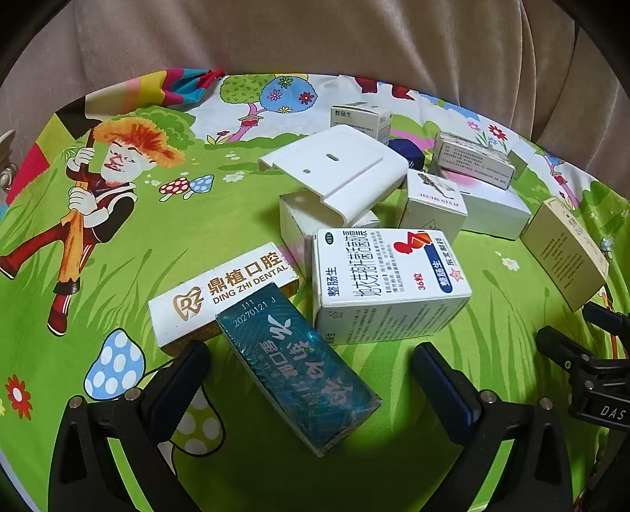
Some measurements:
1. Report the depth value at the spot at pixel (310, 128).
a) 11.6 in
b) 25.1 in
a) 11.6 in
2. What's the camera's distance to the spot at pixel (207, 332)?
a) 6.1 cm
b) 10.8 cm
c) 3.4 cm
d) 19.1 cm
b) 10.8 cm
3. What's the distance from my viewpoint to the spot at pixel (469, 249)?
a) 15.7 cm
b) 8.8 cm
a) 15.7 cm
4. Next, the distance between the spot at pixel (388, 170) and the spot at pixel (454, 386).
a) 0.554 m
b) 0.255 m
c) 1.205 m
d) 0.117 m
d) 0.117 m
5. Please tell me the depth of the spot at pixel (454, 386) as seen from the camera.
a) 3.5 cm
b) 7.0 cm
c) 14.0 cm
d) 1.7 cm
b) 7.0 cm
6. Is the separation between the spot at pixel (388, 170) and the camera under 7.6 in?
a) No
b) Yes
b) Yes
